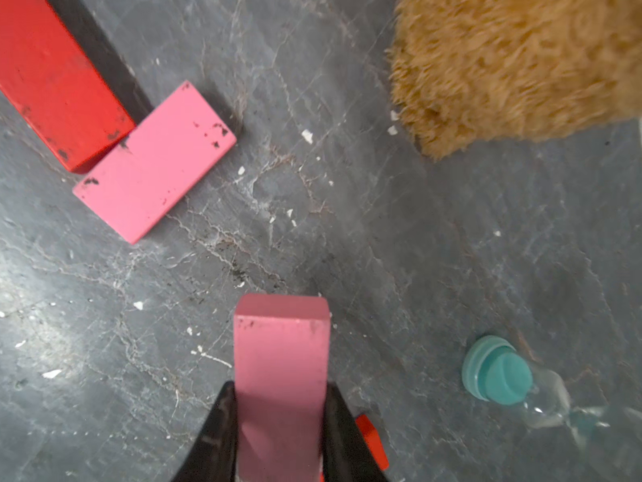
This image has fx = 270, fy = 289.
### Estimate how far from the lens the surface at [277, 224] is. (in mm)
139

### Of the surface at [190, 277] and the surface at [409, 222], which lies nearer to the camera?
surface at [190, 277]

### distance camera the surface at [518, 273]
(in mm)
220

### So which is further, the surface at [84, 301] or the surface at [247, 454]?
surface at [84, 301]

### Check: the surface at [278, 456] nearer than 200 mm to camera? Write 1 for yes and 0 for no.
1

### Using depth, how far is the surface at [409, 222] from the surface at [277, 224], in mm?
84

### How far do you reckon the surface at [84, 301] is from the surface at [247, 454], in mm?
93

